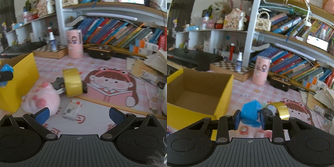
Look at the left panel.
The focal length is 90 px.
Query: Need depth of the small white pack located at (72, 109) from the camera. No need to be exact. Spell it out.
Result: twenty-four centimetres
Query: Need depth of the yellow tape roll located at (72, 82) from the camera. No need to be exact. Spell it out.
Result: twenty-five centimetres
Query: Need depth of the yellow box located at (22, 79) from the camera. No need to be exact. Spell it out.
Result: twenty-nine centimetres
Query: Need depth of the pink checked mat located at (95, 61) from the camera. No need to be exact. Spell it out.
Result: forty-nine centimetres
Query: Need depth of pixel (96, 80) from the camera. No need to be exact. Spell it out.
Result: thirty-six centimetres
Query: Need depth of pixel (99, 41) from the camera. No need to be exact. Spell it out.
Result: sixty-two centimetres
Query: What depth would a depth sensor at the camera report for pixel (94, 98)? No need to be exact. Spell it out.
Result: twenty-nine centimetres
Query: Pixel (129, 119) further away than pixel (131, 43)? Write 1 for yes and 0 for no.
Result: 0
